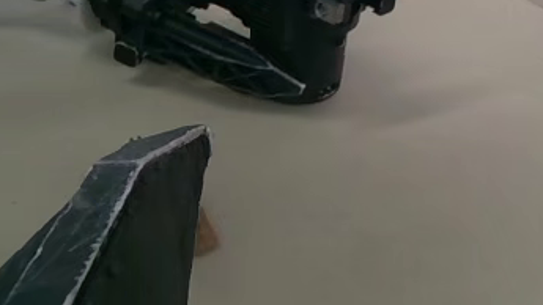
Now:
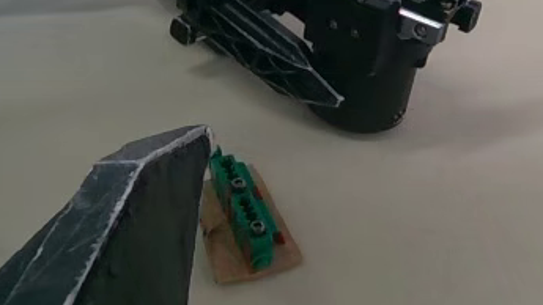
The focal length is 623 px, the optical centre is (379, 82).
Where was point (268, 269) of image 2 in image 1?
hidden
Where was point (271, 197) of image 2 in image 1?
hidden
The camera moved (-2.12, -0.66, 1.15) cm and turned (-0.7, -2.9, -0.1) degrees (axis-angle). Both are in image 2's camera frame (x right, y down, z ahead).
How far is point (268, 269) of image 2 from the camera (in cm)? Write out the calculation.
Match in image 1: hidden, so can't triangulate
Depth by eye ~ 20.7 cm
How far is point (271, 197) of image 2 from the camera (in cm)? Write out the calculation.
Match in image 1: hidden, so can't triangulate
Depth by eye ~ 23.5 cm
